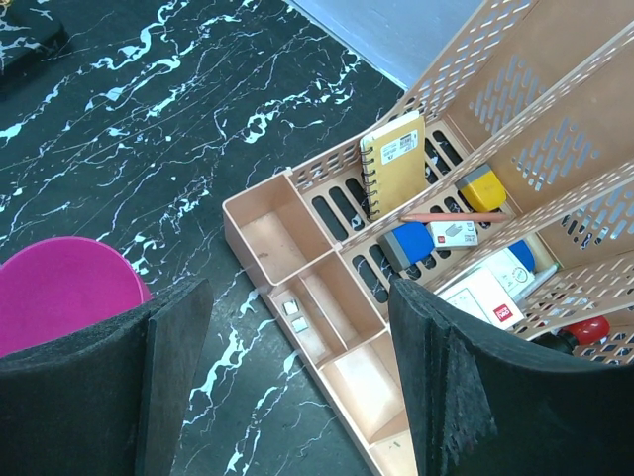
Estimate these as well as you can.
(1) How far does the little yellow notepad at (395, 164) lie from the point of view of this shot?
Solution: 40 centimetres.
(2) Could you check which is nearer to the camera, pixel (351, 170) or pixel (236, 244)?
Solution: Pixel (236, 244).
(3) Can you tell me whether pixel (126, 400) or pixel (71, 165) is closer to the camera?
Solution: Pixel (126, 400).
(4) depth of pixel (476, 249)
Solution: 44 centimetres.
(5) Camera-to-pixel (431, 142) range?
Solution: 49 centimetres.
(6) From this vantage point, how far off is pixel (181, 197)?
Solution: 41 centimetres.
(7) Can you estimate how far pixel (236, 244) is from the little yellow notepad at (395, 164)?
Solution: 18 centimetres.
